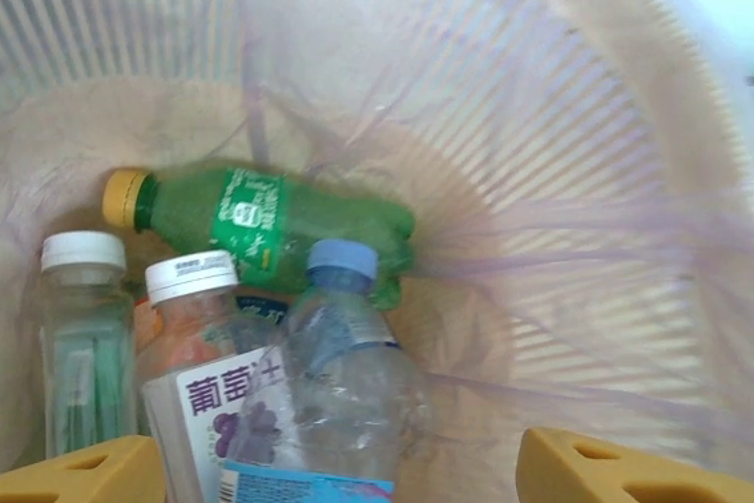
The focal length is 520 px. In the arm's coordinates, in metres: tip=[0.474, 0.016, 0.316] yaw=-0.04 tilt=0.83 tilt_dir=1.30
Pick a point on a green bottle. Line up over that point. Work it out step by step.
Green bottle: pixel (270, 221)
Going straight down, the gripper lands at: (265, 451)
Offset right in the image ≈ 0.001 m
Offset up in the image ≈ 0.105 m
Image right, in the arm's axes = (cos(yaw), sin(yaw)) = (cos(-0.04), sin(-0.04)) = (0.999, -0.040)
Image up, in the arm's axes = (-sin(yaw), cos(yaw)) = (0.040, 0.999)
Move = offset right × image right + offset up × image up = 0.001 × (0.999, -0.040) + 0.105 × (0.040, 0.999) = (0.005, 0.105) m
Goal = tip + move = (0.474, 0.016) + (0.005, 0.105) = (0.479, 0.121) m
Distance to move = √(0.005² + 0.105²) = 0.105 m
Lined up to begin with (within 0.02 m)? 0.105 ≥ 0.02, so no
